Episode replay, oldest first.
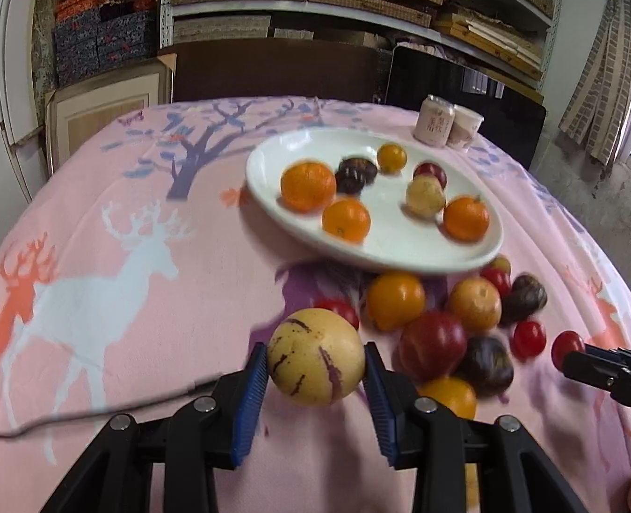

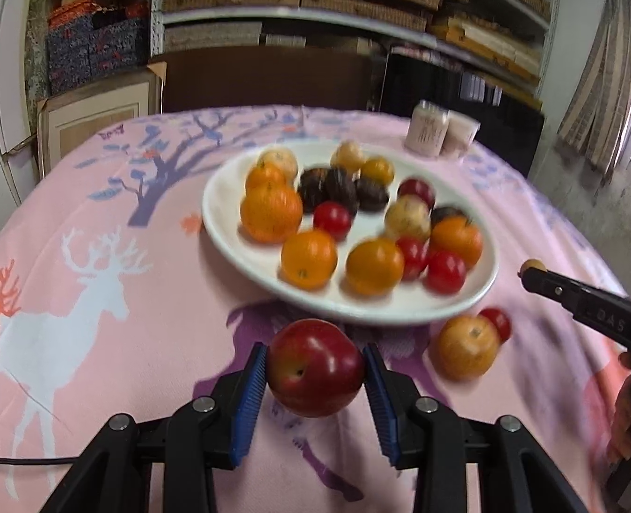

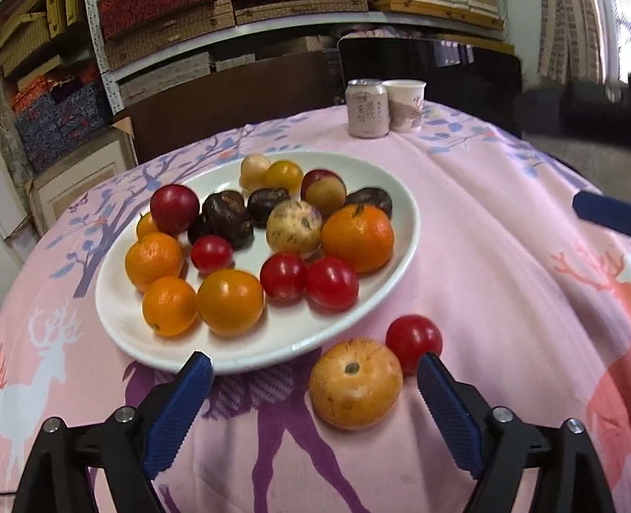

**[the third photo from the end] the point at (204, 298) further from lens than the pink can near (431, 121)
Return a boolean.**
False

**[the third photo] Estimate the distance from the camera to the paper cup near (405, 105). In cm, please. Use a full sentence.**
The paper cup near (405, 105) sits 39.8 cm from the camera.

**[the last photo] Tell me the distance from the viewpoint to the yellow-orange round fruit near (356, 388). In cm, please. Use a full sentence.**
The range from the camera to the yellow-orange round fruit near (356, 388) is 11.0 cm.

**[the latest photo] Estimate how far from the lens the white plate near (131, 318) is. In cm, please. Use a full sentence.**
The white plate near (131, 318) appears at a camera distance of 17.0 cm.

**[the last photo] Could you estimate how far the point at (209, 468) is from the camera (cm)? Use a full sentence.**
The camera is separated from the point at (209, 468) by 10.9 cm.

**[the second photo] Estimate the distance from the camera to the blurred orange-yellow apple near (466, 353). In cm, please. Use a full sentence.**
From the lens, the blurred orange-yellow apple near (466, 353) is about 14.4 cm away.

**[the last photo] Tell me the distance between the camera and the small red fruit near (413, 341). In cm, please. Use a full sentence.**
The range from the camera to the small red fruit near (413, 341) is 12.9 cm.

